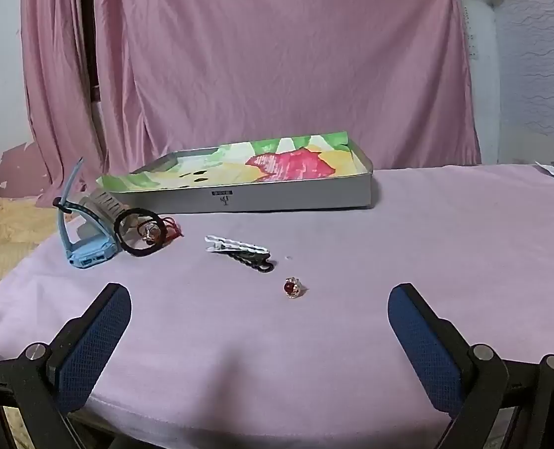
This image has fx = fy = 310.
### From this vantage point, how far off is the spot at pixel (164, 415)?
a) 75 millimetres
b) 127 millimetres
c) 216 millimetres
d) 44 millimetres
b)

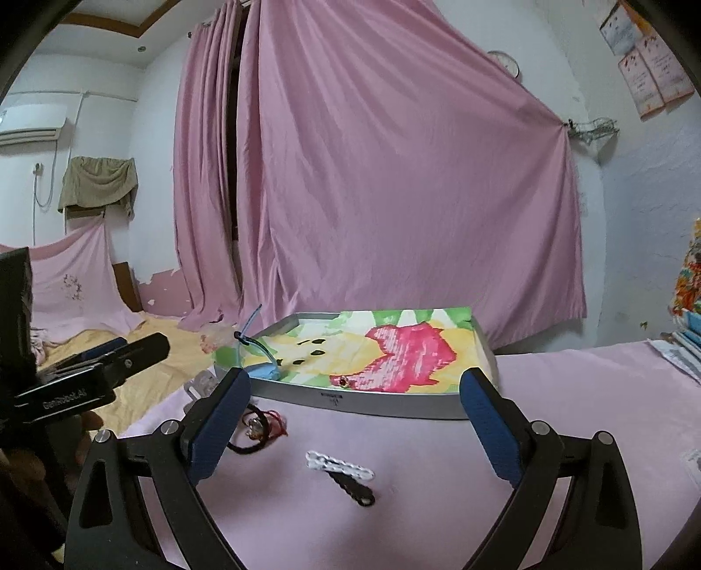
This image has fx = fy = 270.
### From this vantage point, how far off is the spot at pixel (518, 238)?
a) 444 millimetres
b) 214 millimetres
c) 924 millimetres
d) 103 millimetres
c)

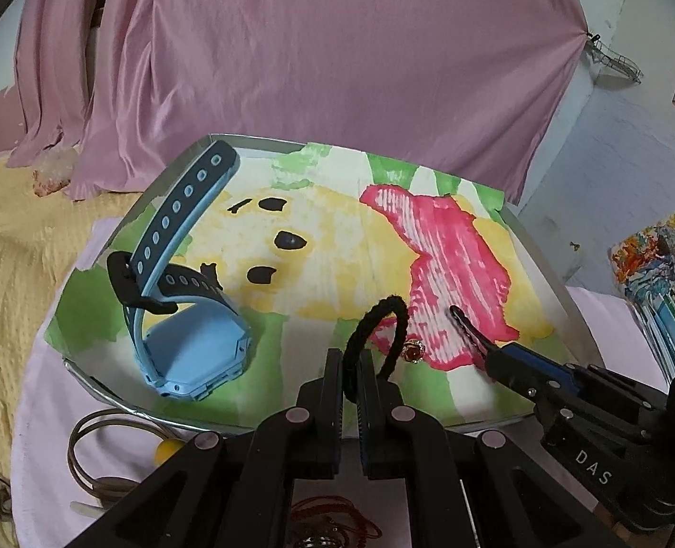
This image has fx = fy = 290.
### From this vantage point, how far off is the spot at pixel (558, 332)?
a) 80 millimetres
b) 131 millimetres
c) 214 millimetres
c)

